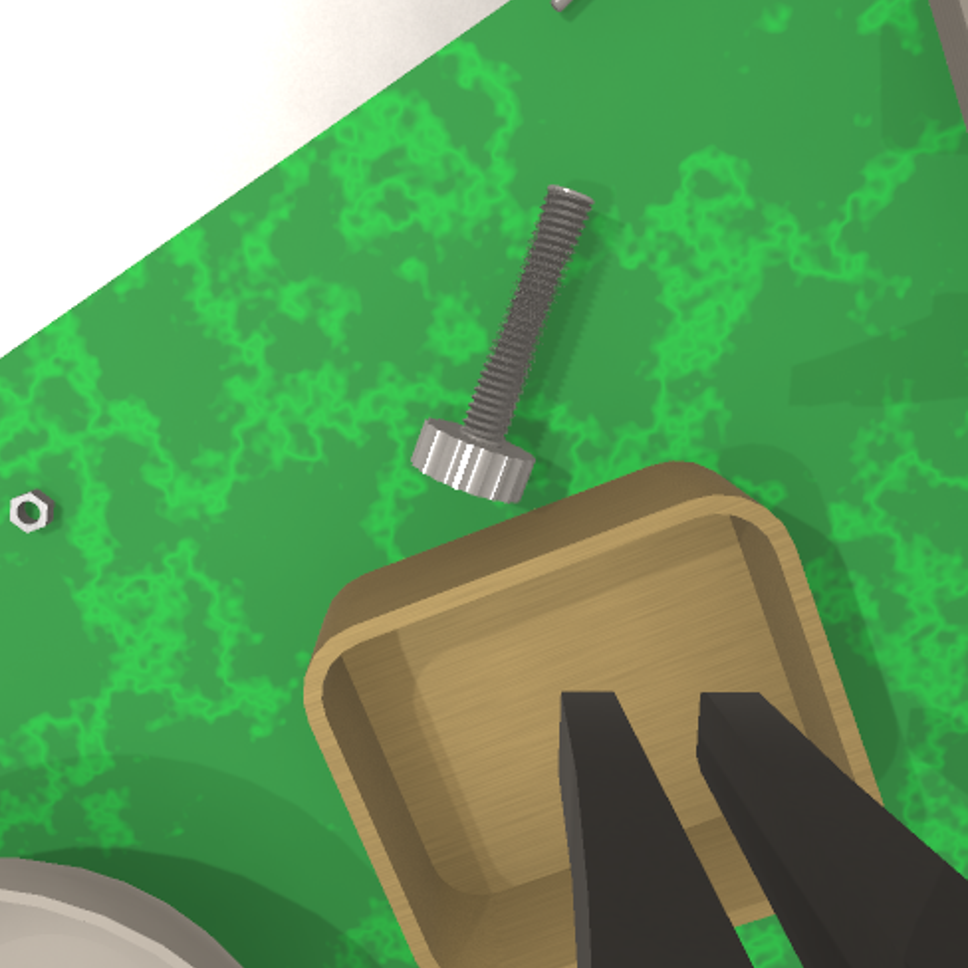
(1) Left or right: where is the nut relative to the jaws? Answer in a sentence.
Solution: The nut is positioned to the gripper's left.
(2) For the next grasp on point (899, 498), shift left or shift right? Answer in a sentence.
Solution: Relative to the gripper, point (899, 498) is on the right.
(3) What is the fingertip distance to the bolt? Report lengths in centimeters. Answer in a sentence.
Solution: The straight-line distance between the gripper tips and the bolt is 13.3 cm.
